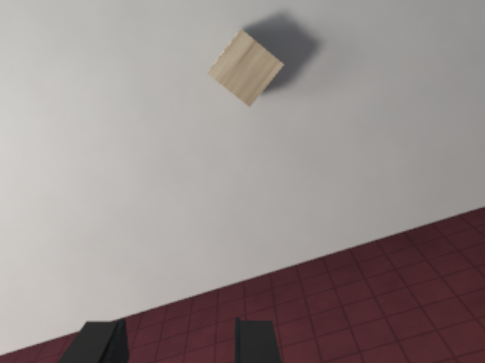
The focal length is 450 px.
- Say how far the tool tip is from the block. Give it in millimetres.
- 240 mm.
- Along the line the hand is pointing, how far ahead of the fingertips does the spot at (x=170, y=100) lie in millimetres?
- 273 mm.
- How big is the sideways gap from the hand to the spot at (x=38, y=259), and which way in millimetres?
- 161 mm left.
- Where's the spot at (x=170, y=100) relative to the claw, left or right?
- Left.
